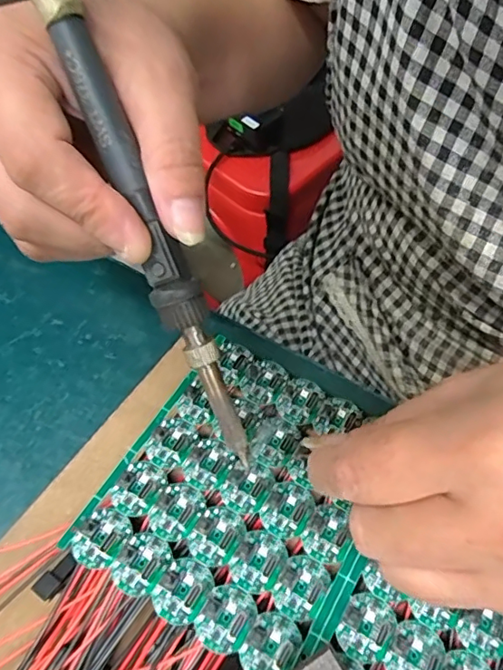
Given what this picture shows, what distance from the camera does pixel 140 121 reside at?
18.2 centimetres

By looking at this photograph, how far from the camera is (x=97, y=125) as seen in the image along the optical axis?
18.0 cm

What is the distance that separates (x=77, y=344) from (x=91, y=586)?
114 mm

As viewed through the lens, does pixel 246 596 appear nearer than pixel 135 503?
Yes

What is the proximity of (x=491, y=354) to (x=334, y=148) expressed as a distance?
486mm

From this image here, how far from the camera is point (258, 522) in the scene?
20.5cm

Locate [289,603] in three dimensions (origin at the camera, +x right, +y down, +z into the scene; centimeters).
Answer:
(1.4, 9.7, 18.9)

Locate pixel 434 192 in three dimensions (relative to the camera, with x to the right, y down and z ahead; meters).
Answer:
(0.076, -0.058, 0.215)

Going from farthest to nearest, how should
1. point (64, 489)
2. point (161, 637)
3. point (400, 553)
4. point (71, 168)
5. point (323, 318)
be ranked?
point (323, 318) → point (64, 489) → point (161, 637) → point (71, 168) → point (400, 553)

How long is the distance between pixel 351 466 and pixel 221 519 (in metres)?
0.076

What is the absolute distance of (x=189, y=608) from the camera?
190mm

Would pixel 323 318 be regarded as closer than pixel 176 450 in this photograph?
No

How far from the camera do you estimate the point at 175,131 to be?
0.181 meters

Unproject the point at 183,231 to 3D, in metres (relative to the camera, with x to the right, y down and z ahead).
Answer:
(-0.022, -0.035, 0.184)

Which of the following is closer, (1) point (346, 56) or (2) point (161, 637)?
(2) point (161, 637)

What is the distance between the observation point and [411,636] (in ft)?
0.592

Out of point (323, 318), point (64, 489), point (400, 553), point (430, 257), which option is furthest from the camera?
point (323, 318)

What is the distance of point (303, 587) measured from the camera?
192 millimetres

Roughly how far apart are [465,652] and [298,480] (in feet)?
0.275

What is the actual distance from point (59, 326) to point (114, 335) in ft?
0.094

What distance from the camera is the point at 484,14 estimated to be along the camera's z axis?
167 millimetres

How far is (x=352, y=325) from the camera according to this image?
1.194ft

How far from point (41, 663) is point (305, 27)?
369 mm
